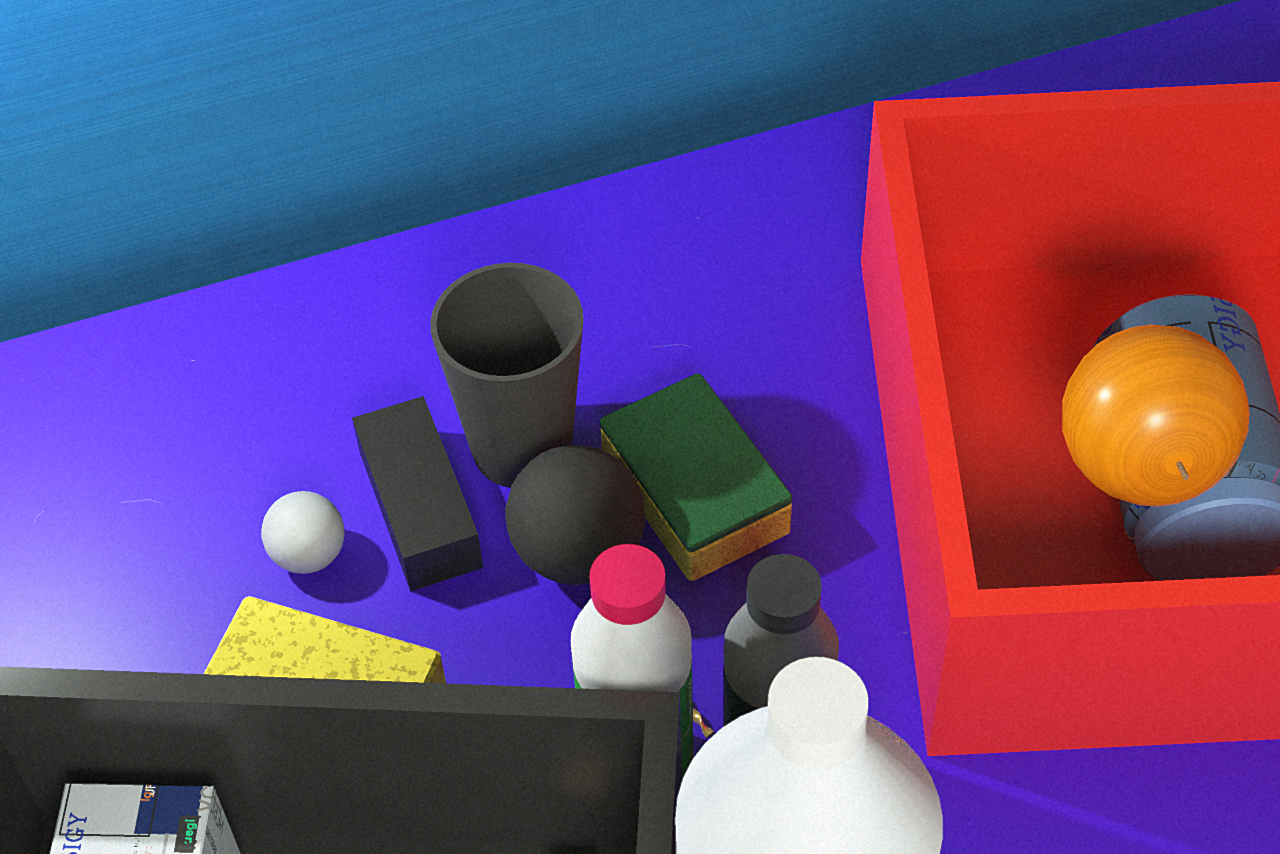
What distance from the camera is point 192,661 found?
1021 mm

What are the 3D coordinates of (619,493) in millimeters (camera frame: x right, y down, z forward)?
(-10, 31, 1002)

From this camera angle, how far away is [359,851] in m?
0.956

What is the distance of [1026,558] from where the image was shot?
1039 millimetres

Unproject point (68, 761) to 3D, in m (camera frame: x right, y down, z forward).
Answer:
(-0.245, 0.143, 0.919)

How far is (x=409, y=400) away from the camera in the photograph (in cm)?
107.4

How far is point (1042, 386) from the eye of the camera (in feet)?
3.615

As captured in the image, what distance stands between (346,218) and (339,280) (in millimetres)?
203

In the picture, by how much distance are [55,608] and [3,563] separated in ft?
0.132

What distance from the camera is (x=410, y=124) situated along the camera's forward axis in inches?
51.68

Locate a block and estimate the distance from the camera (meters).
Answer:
[418,493], 1.040 meters

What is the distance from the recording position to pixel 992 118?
3.473 ft

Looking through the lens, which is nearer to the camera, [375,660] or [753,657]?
[753,657]

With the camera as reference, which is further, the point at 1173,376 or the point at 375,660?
the point at 375,660

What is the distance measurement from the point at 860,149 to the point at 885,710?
35.9 cm

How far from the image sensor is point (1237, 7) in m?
1.270

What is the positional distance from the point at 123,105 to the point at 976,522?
54.2cm

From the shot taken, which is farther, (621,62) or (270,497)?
(621,62)
